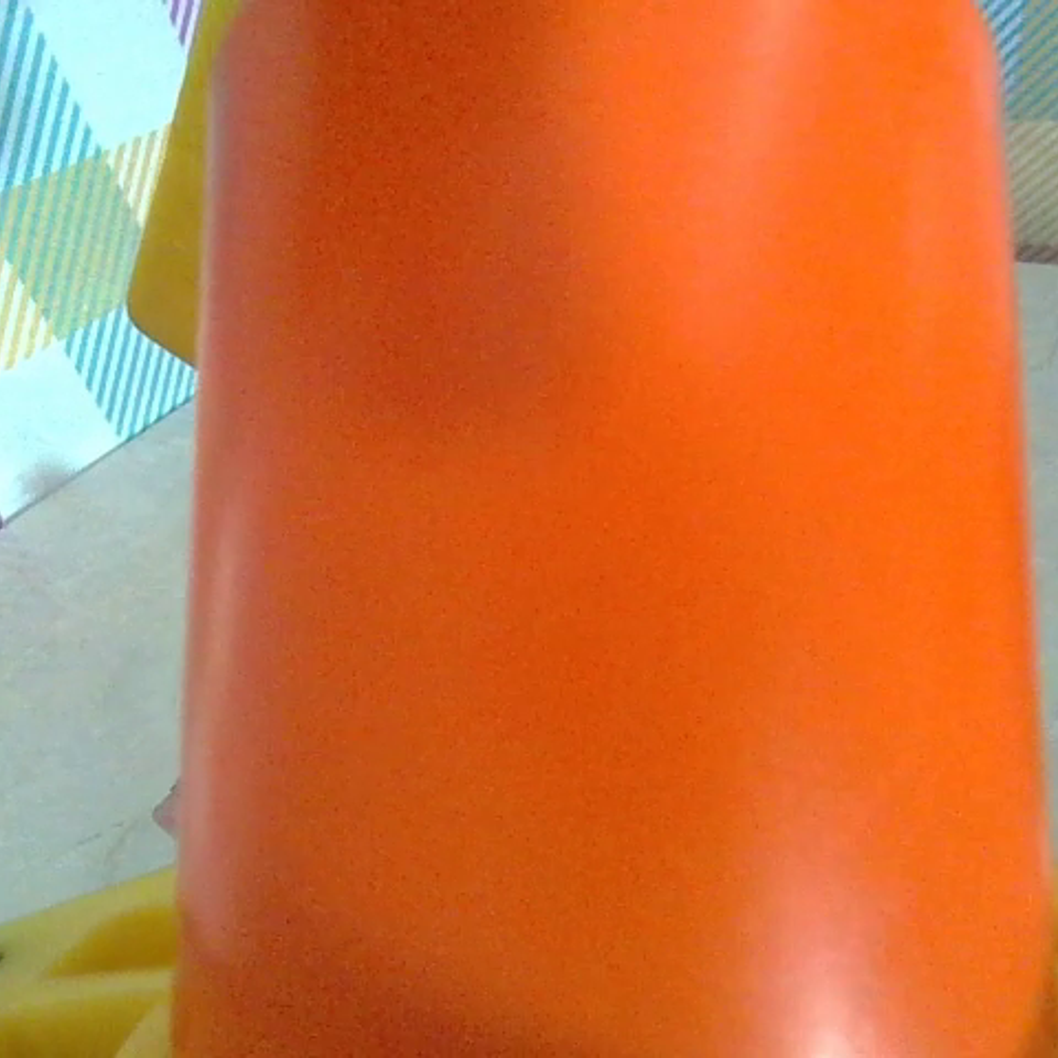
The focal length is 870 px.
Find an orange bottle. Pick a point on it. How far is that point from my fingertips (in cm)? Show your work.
Where the fingertips would meet: at (612, 859), depth: about 9.3 cm
Orange bottle: at (613, 728), depth: about 4.7 cm
Ahead = object depth - fingertip depth = 4.7 - 9.3 = -4.6 cm
Right of the fingertips: about 0.0 cm
Down from the fingertips: about -2.5 cm
Distance = sqrt(ahead^2 + right^2 + down^2) = sqrt((-4.6)^2 + 0.0^2 + (-2.5)^2) = 5.2 cm
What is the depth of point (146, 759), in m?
0.37
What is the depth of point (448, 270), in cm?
4.8
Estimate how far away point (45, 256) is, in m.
0.53
